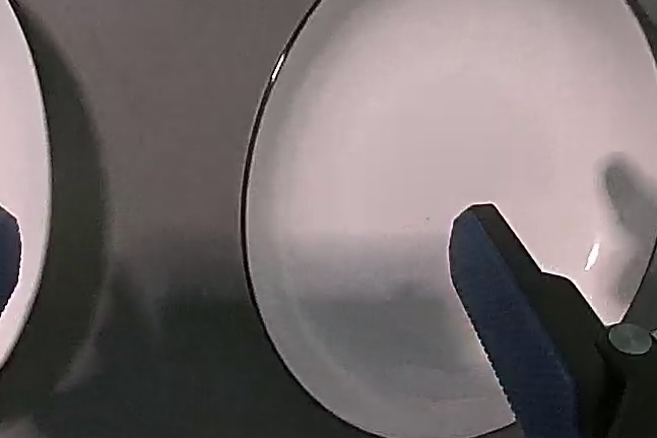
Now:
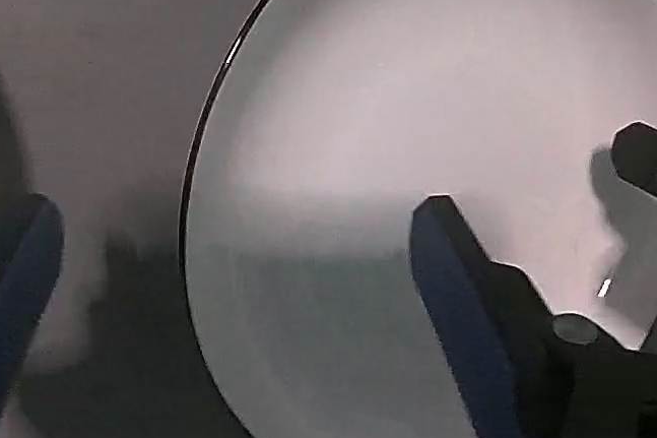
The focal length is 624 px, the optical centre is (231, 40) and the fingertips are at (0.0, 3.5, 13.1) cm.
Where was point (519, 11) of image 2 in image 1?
[514, 28]
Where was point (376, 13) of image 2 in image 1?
[392, 31]
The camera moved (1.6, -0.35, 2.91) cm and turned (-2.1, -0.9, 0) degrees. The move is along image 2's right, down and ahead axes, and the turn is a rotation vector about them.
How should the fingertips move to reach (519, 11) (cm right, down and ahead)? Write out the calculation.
In image 1: (514, 28)
Lens distortion: too large to triangulate
Depth by eye ≈ 18.0 cm
Right of the camera ≈ 9.0 cm
Down from the camera ≈ -0.9 cm
Offset = (right, down, depth) - fingertips = (9.0, -0.9, 18.0) - (0.0, 3.5, 13.1) = (9.0, -4.4, 4.9) cm
Is that point where the fingertips would close? no
